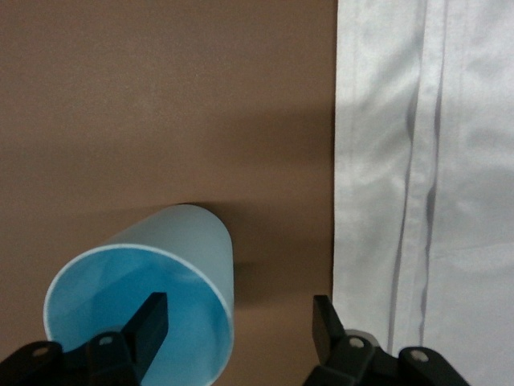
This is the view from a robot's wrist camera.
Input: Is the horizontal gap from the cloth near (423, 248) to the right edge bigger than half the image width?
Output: No.
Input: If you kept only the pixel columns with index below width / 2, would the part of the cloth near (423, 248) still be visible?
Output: No.
